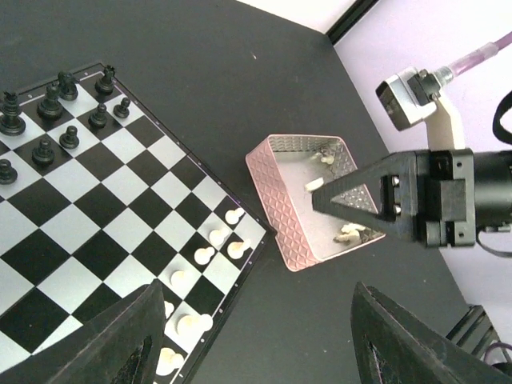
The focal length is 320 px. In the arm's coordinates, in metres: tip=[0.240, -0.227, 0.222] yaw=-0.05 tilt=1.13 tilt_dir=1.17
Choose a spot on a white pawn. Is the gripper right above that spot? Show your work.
White pawn: at (237, 248)
Going straight down, the gripper lands at: (105, 353)
Gap right in the image ~ 0.098 m
Gap up in the image ~ 0.103 m
Image right, in the arm's axes = (cos(yaw), sin(yaw)) = (cos(-0.05), sin(-0.05)) = (0.999, -0.050)
Image up, in the arm's axes = (-sin(yaw), cos(yaw)) = (0.050, 0.999)
Move = gap right * image right + gap up * image up = 0.098 * (0.999, -0.050) + 0.103 * (0.050, 0.999) = (0.103, 0.098) m
Target = tip + move = (0.240, -0.227) + (0.103, 0.098) = (0.343, -0.129) m
Length of the move = sqrt(0.103**2 + 0.098**2) = 0.142 m
Lined up (within 0.02 m)? 0.142 >= 0.02, so no
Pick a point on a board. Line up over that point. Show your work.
Board: at (113, 218)
Going straight down, the gripper lands at: (105, 353)
Gap right in the image ~ -0.021 m (measured in the arm's xy plane; from this camera angle, the point appears right of the landing spot)
Gap up in the image ~ 0.107 m
Image right, in the arm's axes = (cos(yaw), sin(yaw)) = (cos(-0.05), sin(-0.05)) = (0.999, -0.050)
Image up, in the arm's axes = (-sin(yaw), cos(yaw)) = (0.050, 0.999)
Move = gap right * image right + gap up * image up = -0.021 * (0.999, -0.050) + 0.107 * (0.050, 0.999) = (-0.016, 0.108) m
Target = tip + move = (0.240, -0.227) + (-0.016, 0.108) = (0.224, -0.119) m
Length of the move = sqrt((-0.016)**2 + 0.108**2) = 0.109 m
Already lined up (within 0.02 m)? 0.109 >= 0.02, so no
